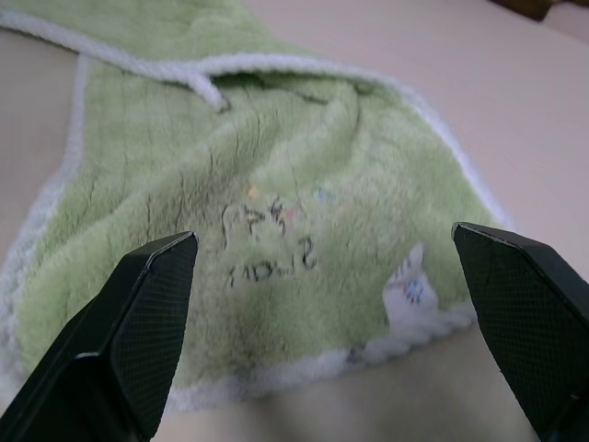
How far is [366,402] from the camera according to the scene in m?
0.119

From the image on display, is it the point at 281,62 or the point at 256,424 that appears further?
the point at 281,62

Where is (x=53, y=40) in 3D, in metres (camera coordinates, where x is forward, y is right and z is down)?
(0.246, -0.162, -0.123)

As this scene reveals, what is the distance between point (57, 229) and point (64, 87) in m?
0.116

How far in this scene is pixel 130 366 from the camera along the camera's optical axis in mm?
61

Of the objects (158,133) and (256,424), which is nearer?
(256,424)

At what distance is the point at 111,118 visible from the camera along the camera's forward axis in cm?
19.9

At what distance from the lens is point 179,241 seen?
9.0cm

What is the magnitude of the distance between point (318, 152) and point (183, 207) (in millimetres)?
76

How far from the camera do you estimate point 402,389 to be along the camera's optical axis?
122mm

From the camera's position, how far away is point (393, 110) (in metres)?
0.226

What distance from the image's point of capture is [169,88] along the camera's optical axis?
0.220m

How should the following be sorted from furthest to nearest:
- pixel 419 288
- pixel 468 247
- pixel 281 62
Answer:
pixel 281 62, pixel 419 288, pixel 468 247

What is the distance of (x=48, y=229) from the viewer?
14.6 centimetres

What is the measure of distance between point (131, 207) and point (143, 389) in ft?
0.337

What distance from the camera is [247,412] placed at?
114 mm

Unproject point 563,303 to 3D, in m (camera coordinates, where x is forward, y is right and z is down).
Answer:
(0.062, 0.047, 0.014)

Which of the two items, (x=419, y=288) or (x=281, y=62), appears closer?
(x=419, y=288)

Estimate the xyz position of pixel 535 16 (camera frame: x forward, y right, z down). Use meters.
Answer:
(0.366, 0.250, -0.208)

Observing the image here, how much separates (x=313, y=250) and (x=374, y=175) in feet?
0.194

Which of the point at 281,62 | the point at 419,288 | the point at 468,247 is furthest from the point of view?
the point at 281,62

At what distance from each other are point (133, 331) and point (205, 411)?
0.064 meters

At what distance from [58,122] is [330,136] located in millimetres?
148
